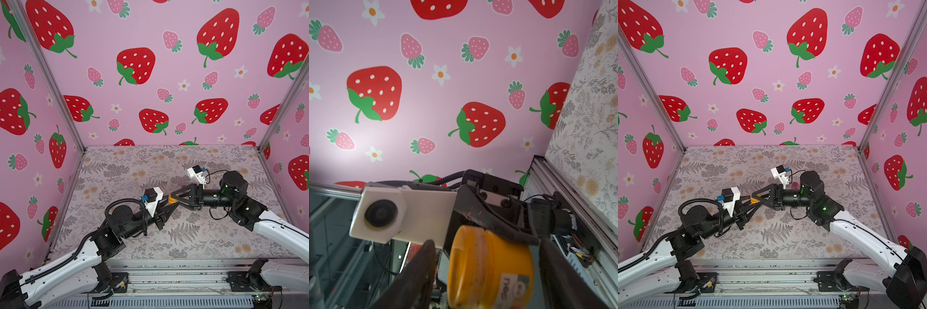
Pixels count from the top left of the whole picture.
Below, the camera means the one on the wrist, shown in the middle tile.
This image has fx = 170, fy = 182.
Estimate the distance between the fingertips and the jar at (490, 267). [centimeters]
Distance is 1.9 centimeters.

